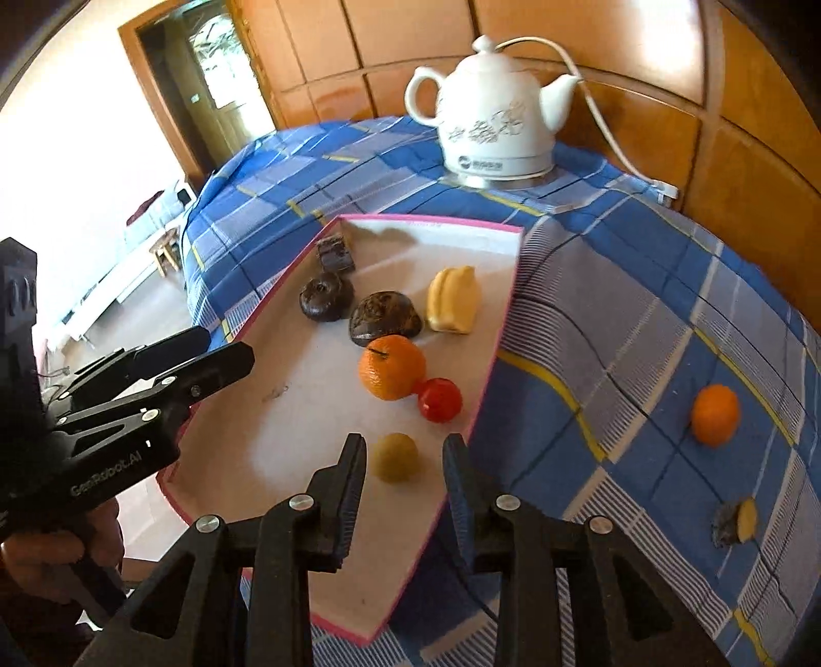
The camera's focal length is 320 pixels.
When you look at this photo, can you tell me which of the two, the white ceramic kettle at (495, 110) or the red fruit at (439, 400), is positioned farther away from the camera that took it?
the white ceramic kettle
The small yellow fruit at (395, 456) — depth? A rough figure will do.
16 cm
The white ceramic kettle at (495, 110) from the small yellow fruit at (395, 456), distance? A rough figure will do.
35 cm
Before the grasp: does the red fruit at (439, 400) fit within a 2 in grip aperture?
yes
